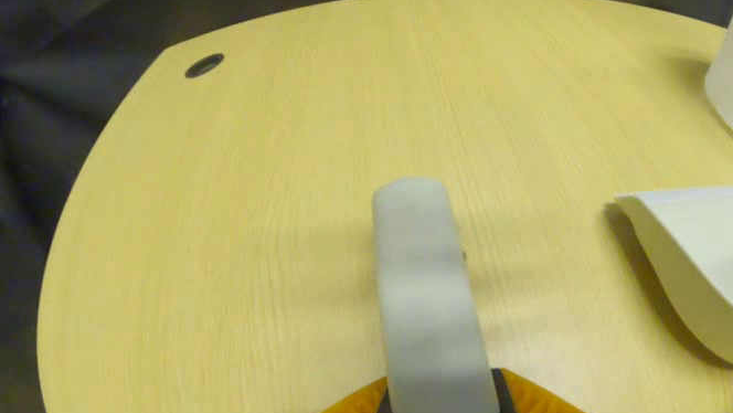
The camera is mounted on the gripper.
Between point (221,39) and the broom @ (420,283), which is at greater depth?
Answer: Ranking point (221,39) and the broom @ (420,283) by depth, the farther comes out as point (221,39).
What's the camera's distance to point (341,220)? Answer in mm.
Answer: The distance between the lens and point (341,220) is 229 mm.
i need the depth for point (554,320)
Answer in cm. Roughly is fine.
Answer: Point (554,320) lies at roughly 16 cm from the camera.
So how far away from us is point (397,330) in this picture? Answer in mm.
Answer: The distance between the lens and point (397,330) is 118 mm.
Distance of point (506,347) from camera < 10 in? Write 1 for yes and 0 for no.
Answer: 1
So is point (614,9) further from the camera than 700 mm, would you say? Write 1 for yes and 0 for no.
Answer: 0
